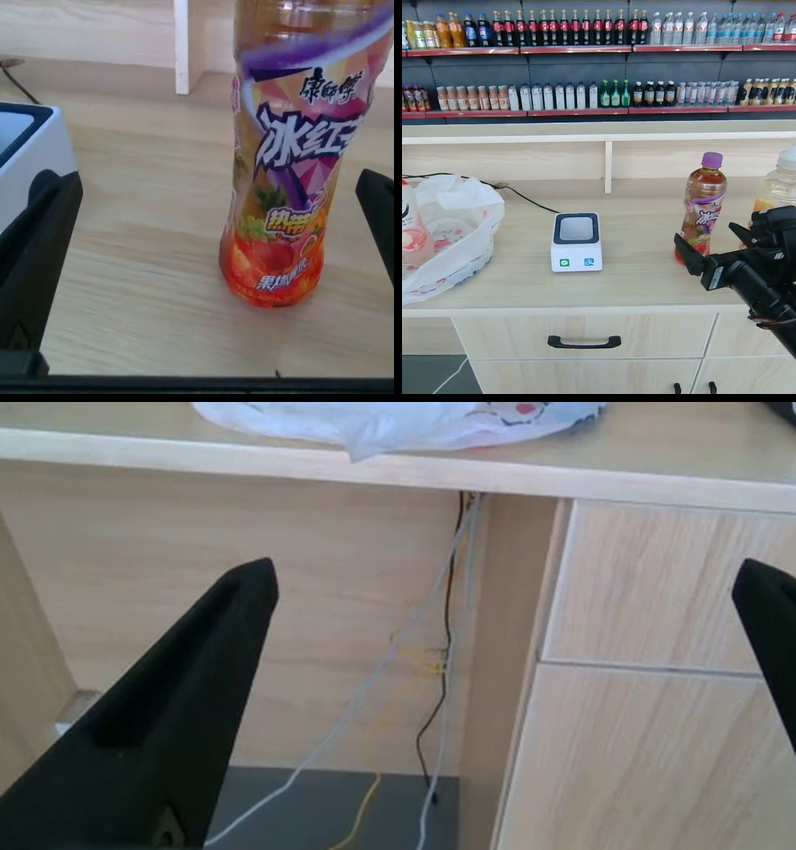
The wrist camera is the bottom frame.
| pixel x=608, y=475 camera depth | 337 millimeters |
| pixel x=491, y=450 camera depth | 347 millimeters |
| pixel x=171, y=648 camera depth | 102 millimeters |
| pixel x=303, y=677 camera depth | 1097 millimeters |
